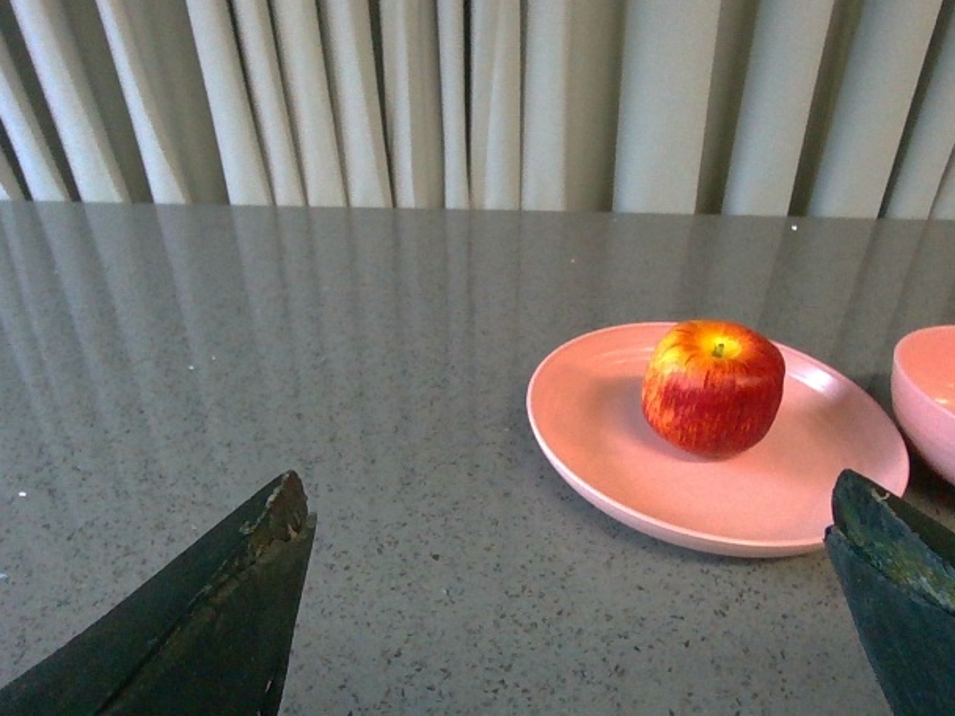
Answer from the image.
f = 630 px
Which edge of the photo, left or right, is the apple farther from?
A: right
B: left
B
After a quarter turn to the left, which edge would the apple be closer to, the bottom or top?
A: bottom
B: top
B
